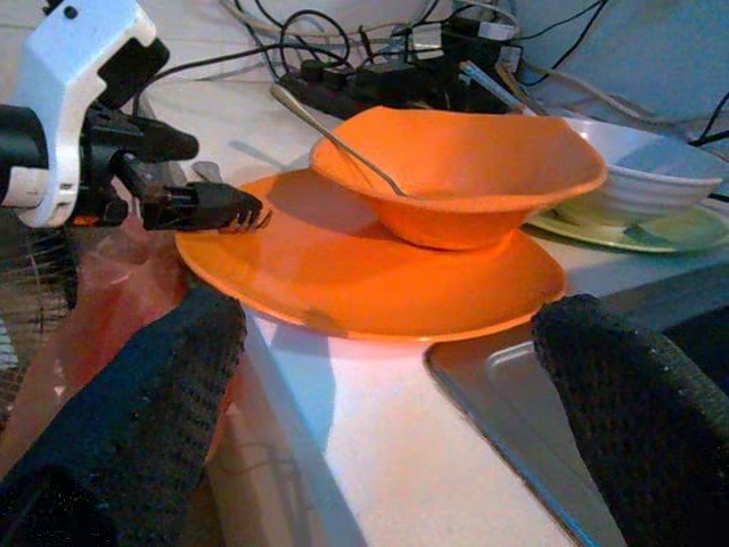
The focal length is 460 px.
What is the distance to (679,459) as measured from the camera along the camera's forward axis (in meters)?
0.063

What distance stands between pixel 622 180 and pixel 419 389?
0.219m

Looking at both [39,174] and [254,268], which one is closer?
[39,174]

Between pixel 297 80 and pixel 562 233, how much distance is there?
454 mm

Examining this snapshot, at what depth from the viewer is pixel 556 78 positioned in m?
0.652

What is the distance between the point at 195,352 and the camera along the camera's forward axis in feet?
0.254

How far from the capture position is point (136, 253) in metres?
0.406

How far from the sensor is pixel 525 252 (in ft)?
0.973

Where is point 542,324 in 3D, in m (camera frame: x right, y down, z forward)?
(0.038, 0.012, 0.096)

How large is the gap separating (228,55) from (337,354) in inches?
24.66

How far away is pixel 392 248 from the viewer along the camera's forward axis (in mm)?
295

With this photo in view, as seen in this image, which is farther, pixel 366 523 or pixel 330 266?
pixel 330 266

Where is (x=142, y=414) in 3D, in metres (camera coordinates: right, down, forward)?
(-0.030, 0.020, 0.061)

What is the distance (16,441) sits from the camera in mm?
376

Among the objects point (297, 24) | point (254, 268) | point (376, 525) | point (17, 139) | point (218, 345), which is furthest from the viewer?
point (297, 24)

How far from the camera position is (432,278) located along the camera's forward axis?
27.0cm

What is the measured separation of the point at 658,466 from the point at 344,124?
319 mm
